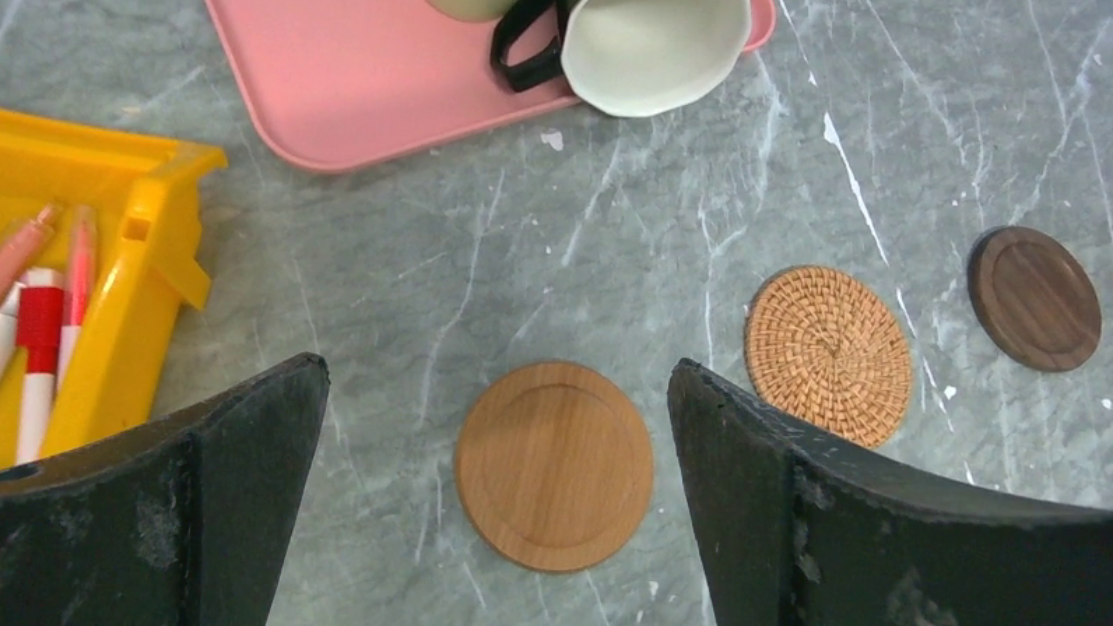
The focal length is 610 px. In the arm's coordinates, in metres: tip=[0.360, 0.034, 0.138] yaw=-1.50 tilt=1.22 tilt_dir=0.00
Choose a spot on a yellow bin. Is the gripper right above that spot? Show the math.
Yellow bin: pixel (11, 161)
Spot straight below the gripper: (446, 422)
Gap right in the image ≈ -0.172 m
Gap up in the image ≈ 0.086 m
Image right, in the arm's axes = (cos(yaw), sin(yaw)) = (cos(-1.50), sin(-1.50)) = (0.071, -0.997)
Image up, in the arm's axes = (-sin(yaw), cos(yaw)) = (0.997, 0.071)
Move = gap right * image right + gap up * image up = -0.172 * (0.071, -0.997) + 0.086 * (0.997, 0.071) = (0.074, 0.178) m
Goal = tip + move = (0.360, 0.034) + (0.074, 0.178) = (0.434, 0.212) m
Distance to move = sqrt(0.074^2 + 0.178^2) = 0.193 m
Lined up (within 0.02 m)? 0.193 >= 0.02, so no
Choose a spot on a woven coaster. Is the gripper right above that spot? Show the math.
Woven coaster: pixel (827, 345)
Spot straight below the gripper: (446, 422)
Gap right in the image ≈ 0.197 m
Gap up in the image ≈ 0.047 m
Image right, in the arm's axes = (cos(yaw), sin(yaw)) = (cos(-1.50), sin(-1.50)) = (0.071, -0.997)
Image up, in the arm's axes = (-sin(yaw), cos(yaw)) = (0.997, 0.071)
Move = gap right * image right + gap up * image up = 0.197 * (0.071, -0.997) + 0.047 * (0.997, 0.071) = (0.061, -0.193) m
Goal = tip + move = (0.360, 0.034) + (0.061, -0.193) = (0.421, -0.159) m
Distance to move = sqrt(0.061^2 + (-0.193)^2) = 0.202 m
Lined up (within 0.02 m)? 0.202 >= 0.02, so no
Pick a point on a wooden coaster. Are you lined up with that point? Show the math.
Wooden coaster: pixel (555, 445)
Spot straight below the gripper: (446, 422)
Gap right in the image ≈ 0.049 m
Gap up in the image ≈ -0.007 m
Image right, in the arm's axes = (cos(yaw), sin(yaw)) = (cos(-1.50), sin(-1.50)) = (0.071, -0.997)
Image up, in the arm's axes = (-sin(yaw), cos(yaw)) = (0.997, 0.071)
Move = gap right * image right + gap up * image up = 0.049 * (0.071, -0.997) + (-0.007) * (0.997, 0.071) = (-0.004, -0.049) m
Goal = tip + move = (0.360, 0.034) + (-0.004, -0.049) = (0.356, -0.015) m
Distance to move = sqrt((-0.004)^2 + (-0.049)^2) = 0.049 m
Lined up (within 0.02 m)? 0.049 >= 0.02, so no
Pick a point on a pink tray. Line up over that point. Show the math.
Pink tray: pixel (365, 80)
Spot straight below the gripper: (446, 422)
Gap right in the image ≈ -0.050 m
Gap up in the image ≈ 0.165 m
Image right, in the arm's axes = (cos(yaw), sin(yaw)) = (cos(-1.50), sin(-1.50)) = (0.071, -0.997)
Image up, in the arm's axes = (-sin(yaw), cos(yaw)) = (0.997, 0.071)
Move = gap right * image right + gap up * image up = -0.050 * (0.071, -0.997) + 0.165 * (0.997, 0.071) = (0.161, 0.062) m
Goal = tip + move = (0.360, 0.034) + (0.161, 0.062) = (0.521, 0.096) m
Distance to move = sqrt(0.161^2 + 0.062^2) = 0.173 m
Already lined up (within 0.02 m)? 0.173 >= 0.02, so no
